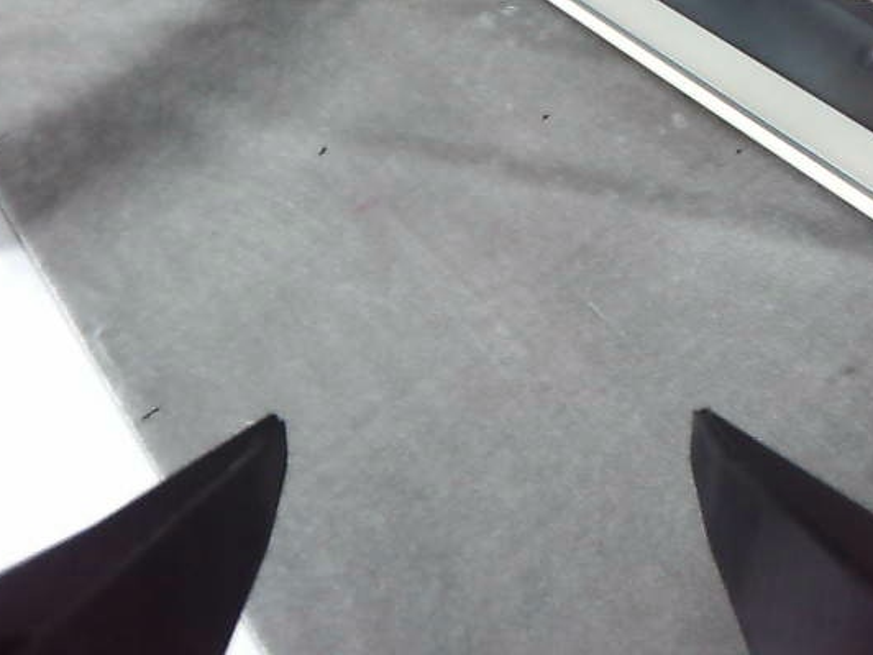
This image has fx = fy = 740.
> To get my fingers lined up with the oven at pixel <737, 82>, which way and how far do I move sideways?
1. 11.2 cm to the right
2. 11.2 cm to the left
1
> To point directly at the oven at pixel <737, 82>, which way does the arm need to shift in the wrist camera view, upward or downward?
1. up
2. down
1
